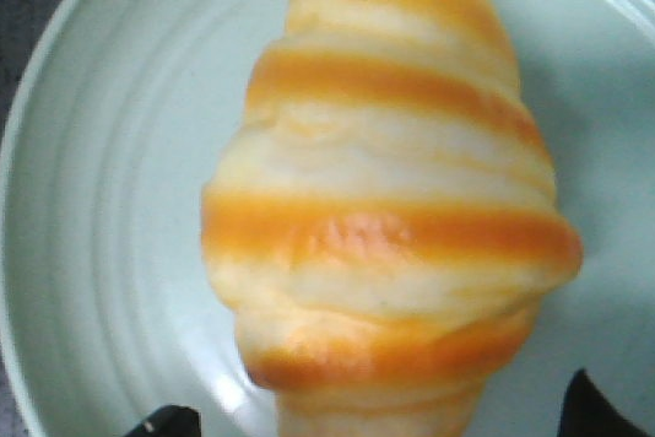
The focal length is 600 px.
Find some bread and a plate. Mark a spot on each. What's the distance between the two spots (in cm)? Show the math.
Bread: at (388, 242), depth ≈ 10.8 cm
Plate: at (642, 88), depth ≈ 15.2 cm
Offset across the image ≈ 7.7 cm
Depth offset = 15.2 − 10.8 = 4.4 cm
Total distance = √(offset across the image² + depth offset²) = √(7.7² + 4.4²) = 8.9 cm
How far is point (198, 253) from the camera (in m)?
0.160
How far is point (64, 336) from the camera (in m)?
0.147
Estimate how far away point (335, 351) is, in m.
0.117
